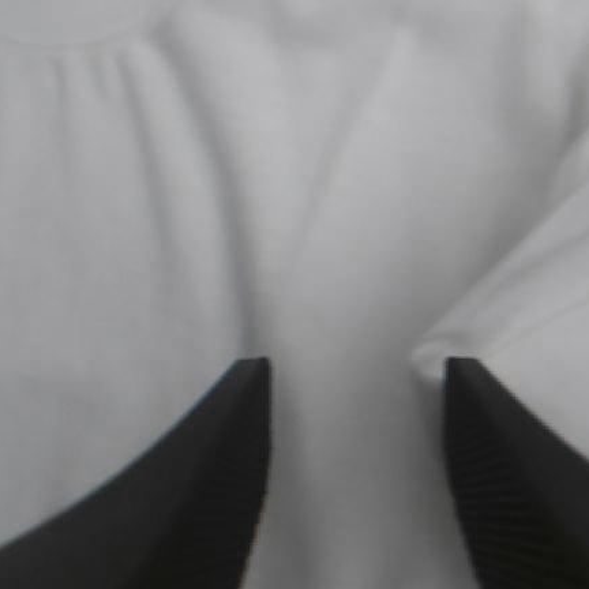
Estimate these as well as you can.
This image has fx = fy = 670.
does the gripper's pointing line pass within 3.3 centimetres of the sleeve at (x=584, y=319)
nope

